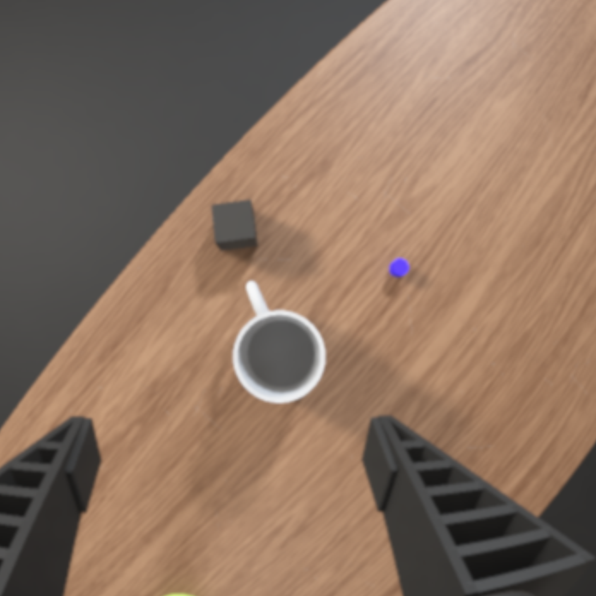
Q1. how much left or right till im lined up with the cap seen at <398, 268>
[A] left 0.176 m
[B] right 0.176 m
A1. B

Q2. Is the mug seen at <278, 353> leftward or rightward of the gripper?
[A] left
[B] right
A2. B

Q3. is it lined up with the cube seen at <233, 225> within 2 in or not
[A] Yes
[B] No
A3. A

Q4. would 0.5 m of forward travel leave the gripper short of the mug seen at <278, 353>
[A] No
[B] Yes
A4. A

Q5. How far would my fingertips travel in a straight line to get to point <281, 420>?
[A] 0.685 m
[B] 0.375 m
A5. B

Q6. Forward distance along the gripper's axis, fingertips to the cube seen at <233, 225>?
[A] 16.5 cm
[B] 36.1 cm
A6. B

